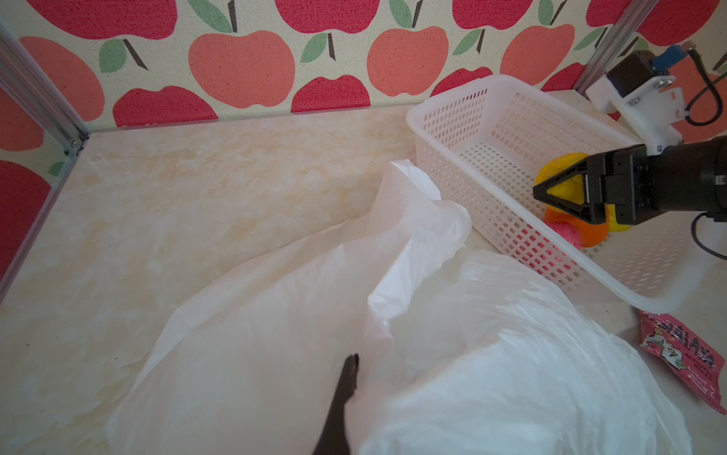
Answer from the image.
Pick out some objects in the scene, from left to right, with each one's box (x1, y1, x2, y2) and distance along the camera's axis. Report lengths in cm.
white plastic basket: [407, 75, 712, 313], 51.8 cm
yellow ball: [535, 153, 589, 213], 32.2 cm
pink ball: [546, 222, 582, 249], 33.5 cm

